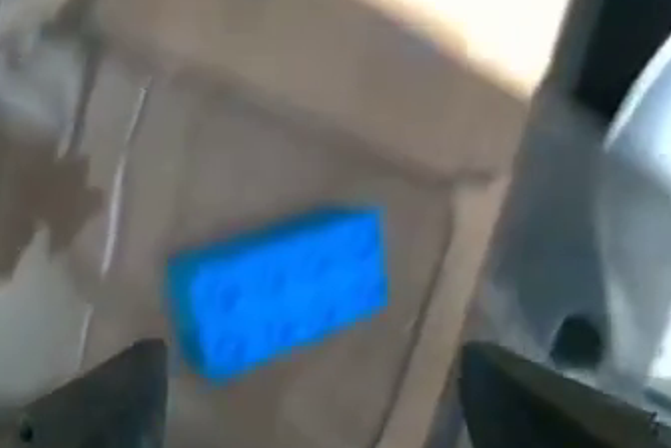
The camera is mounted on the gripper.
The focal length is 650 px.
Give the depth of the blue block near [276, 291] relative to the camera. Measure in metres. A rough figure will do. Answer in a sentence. The depth of the blue block near [276, 291] is 0.20 metres.
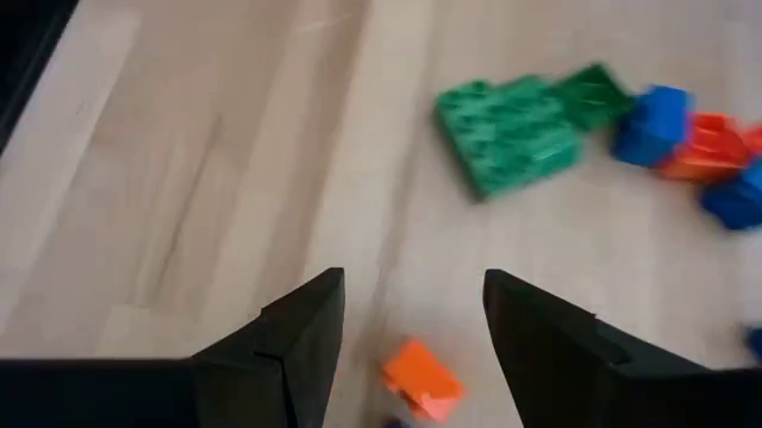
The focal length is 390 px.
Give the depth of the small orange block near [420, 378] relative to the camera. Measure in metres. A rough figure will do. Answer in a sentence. The depth of the small orange block near [420, 378] is 0.16 metres.
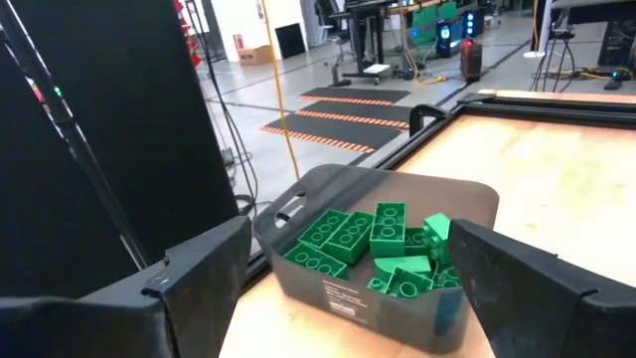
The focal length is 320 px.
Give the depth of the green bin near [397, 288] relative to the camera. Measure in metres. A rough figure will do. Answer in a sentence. The depth of the green bin near [397, 288] is 0.25 metres.
